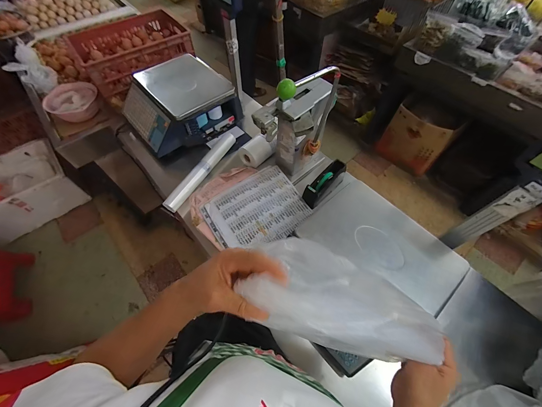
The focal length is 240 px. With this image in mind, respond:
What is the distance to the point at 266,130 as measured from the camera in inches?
23.61

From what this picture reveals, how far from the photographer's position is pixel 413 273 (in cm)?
53.8

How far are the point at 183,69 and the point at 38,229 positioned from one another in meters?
1.587

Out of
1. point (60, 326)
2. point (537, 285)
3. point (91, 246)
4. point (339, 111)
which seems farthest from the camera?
point (339, 111)

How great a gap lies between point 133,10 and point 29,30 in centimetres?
57.7

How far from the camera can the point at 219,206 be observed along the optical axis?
774 millimetres

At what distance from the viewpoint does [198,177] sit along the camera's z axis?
0.820 metres

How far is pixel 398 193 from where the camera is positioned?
176.0 centimetres

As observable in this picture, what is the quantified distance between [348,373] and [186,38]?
1.320 m

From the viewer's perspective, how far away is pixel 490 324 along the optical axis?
639 millimetres

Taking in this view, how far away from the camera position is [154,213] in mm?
1628

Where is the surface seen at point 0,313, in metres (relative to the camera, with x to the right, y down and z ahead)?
(-1.465, 0.598, 1.277)

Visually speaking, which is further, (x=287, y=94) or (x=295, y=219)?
(x=295, y=219)

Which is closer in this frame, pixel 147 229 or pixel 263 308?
pixel 263 308

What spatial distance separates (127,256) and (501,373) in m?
1.854

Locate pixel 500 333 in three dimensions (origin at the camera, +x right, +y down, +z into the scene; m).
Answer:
(0.612, 0.348, 0.629)

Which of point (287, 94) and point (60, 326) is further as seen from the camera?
point (60, 326)

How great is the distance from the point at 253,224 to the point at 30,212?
5.628 feet

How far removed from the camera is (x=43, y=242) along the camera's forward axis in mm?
1606

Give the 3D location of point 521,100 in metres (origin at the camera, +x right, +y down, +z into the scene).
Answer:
(1.218, -0.500, 1.144)

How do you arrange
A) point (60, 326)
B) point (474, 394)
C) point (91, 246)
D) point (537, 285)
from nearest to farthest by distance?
point (474, 394)
point (537, 285)
point (60, 326)
point (91, 246)

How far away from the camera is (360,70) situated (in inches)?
67.20

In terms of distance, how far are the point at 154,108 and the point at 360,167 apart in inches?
59.67
